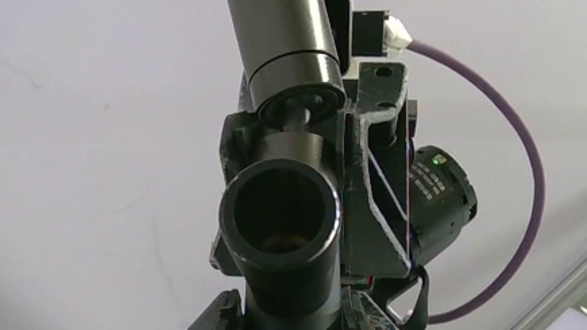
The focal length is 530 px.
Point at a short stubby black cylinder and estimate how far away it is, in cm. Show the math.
Location: (281, 24)
Endpoints: (240, 53), (330, 32)
Size in the image = sqrt((330 - 240)**2 + (53 - 32)**2) = 92 px
True size ~ 2.6 cm
Depth = focal length * true size / size in the image = 530 * 2.6 / 92 = 15.0 cm
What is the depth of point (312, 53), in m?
0.139
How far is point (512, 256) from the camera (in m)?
0.758
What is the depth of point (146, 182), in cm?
73.0
